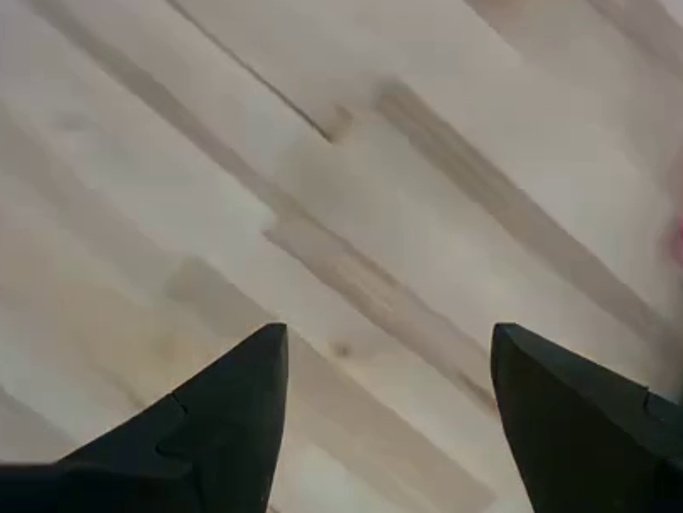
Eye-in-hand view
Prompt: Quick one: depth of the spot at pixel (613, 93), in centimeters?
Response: Depth: 25.4 cm.

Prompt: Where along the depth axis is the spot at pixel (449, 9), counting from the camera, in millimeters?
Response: The spot at pixel (449, 9) sits about 250 mm away.

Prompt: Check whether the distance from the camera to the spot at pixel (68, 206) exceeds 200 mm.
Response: yes

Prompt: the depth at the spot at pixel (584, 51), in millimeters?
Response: Approximately 251 mm.

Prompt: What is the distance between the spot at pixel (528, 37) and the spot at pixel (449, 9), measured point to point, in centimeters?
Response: Looks like 3.9 cm.

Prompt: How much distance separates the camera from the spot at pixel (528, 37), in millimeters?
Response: Around 251 mm.

